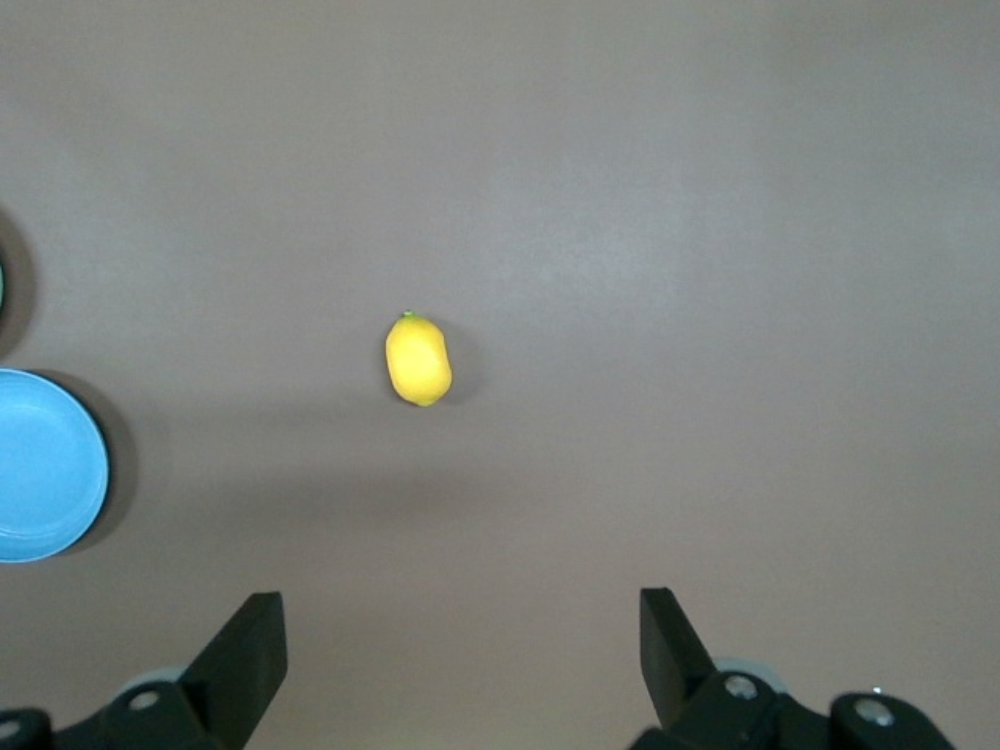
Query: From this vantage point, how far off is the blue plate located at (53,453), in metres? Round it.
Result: ~0.61 m.
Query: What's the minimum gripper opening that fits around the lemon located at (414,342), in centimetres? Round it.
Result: ~6 cm.
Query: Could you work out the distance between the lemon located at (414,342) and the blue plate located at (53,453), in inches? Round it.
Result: ~16 in.
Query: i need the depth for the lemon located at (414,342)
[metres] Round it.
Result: ~0.57 m.
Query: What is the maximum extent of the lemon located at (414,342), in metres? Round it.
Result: ~0.09 m.
